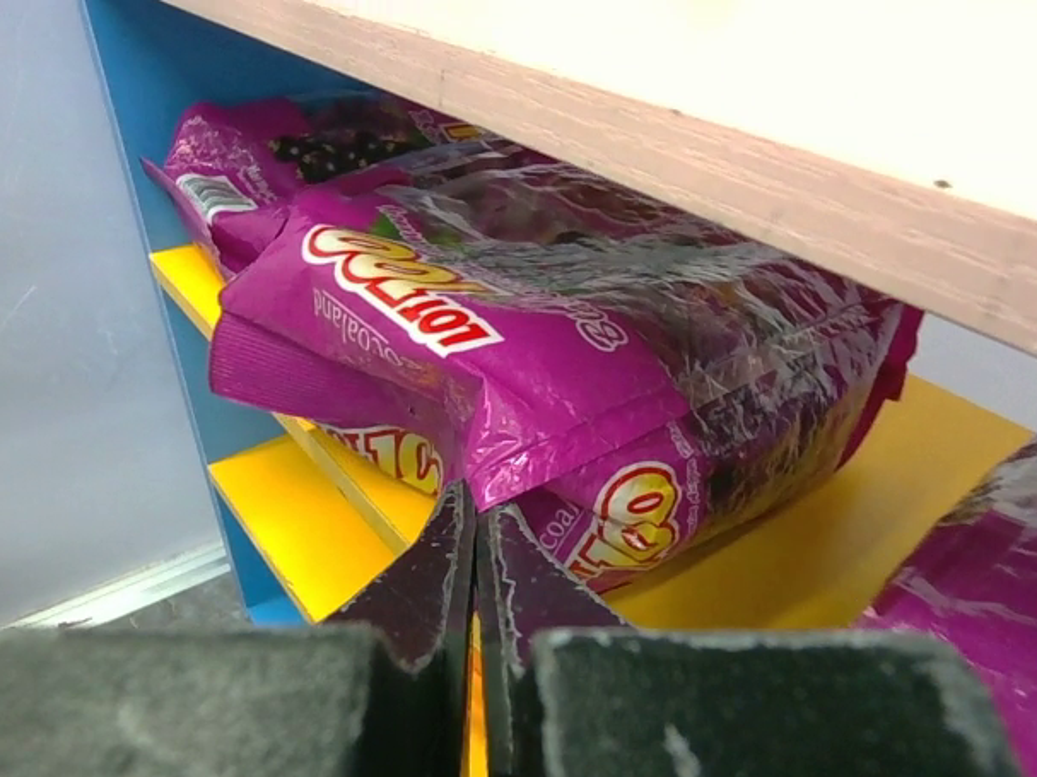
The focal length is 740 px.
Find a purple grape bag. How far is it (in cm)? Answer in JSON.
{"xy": [641, 374], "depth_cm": 15.3}
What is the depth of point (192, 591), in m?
0.533
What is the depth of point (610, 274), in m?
0.181
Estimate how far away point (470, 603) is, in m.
0.088
